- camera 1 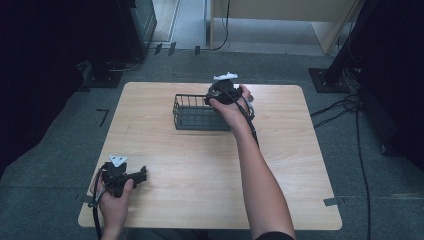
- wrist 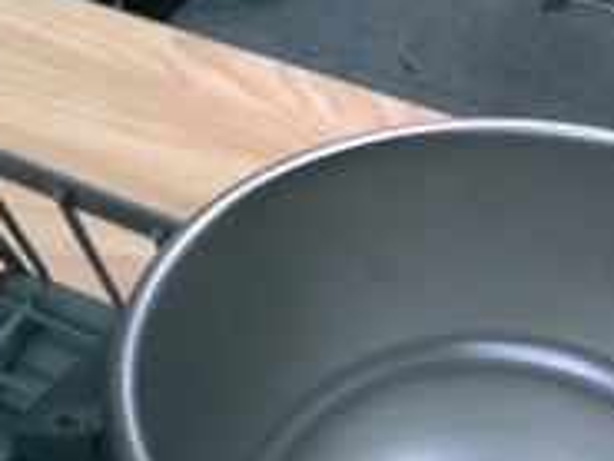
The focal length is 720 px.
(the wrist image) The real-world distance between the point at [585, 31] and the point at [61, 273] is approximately 135.2 centimeters.
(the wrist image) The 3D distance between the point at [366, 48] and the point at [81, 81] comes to 110.3 centimeters.
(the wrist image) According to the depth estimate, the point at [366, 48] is 140.6 centimeters from the camera.
